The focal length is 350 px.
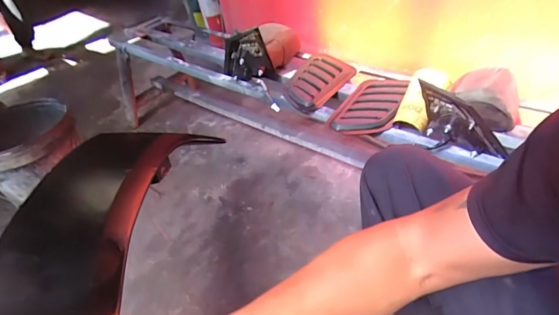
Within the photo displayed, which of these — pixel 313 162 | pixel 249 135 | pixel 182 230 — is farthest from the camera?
pixel 249 135

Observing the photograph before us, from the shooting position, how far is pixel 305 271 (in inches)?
14.71

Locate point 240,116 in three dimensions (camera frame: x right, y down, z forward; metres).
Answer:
(-0.138, -0.147, 1.261)

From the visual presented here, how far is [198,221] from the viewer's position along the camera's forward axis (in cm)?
108.5

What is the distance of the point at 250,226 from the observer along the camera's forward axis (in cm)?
105.2

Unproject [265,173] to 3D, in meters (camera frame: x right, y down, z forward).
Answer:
(-0.049, 0.057, 1.225)

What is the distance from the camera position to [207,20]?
2.070 m

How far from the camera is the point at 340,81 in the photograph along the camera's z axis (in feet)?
3.041

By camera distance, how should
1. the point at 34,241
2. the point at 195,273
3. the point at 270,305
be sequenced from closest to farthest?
the point at 270,305 → the point at 34,241 → the point at 195,273

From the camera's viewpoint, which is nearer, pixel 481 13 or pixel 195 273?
pixel 195 273

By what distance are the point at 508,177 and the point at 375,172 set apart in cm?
24.2

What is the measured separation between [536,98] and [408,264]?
1.500 m

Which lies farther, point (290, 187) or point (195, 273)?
point (290, 187)

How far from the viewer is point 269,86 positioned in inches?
39.88

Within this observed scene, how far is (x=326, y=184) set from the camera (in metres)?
1.138

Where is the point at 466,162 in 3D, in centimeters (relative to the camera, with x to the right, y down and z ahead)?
(37.5, 1.0, 70.8)

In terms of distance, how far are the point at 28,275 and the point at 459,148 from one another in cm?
74.4

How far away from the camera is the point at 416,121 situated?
745mm

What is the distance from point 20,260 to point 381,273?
46.8 cm

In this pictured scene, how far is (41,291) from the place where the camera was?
0.468m

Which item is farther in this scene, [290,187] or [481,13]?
[481,13]

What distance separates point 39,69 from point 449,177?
2290mm

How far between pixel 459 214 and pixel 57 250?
20.78 inches
